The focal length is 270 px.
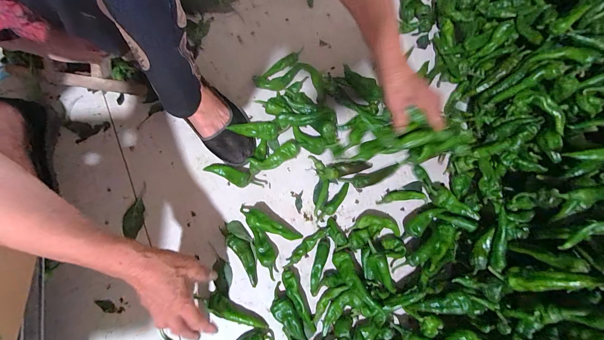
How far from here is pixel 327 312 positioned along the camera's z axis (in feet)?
1.437

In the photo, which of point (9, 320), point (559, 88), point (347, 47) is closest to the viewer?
point (9, 320)

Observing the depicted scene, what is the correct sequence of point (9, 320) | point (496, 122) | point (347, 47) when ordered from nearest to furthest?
1. point (9, 320)
2. point (496, 122)
3. point (347, 47)

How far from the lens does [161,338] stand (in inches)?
16.97

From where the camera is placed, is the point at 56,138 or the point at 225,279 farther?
the point at 56,138

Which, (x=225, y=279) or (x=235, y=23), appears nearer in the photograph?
(x=225, y=279)

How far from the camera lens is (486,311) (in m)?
0.414

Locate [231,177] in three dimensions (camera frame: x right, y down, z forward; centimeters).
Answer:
(-12.6, 1.4, 48.9)

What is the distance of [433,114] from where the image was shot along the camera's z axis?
1.522 ft

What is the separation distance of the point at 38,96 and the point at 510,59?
3.026 feet

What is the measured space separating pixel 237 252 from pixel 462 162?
42.4 centimetres

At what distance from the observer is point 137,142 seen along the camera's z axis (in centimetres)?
52.4

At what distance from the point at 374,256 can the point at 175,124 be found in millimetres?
434

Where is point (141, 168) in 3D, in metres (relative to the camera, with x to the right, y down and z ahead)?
(-0.299, -0.002, 0.510)

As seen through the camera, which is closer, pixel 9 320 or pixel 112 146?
pixel 9 320

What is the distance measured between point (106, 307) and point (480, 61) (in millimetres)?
794

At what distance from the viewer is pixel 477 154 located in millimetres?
459

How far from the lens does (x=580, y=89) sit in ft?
1.388

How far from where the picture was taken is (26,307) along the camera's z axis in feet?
1.194

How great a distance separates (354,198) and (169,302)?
0.323 meters

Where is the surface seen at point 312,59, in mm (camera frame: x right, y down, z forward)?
(22, -233, 579)

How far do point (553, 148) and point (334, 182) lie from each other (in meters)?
0.343

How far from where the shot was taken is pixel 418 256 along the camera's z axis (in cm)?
43.4
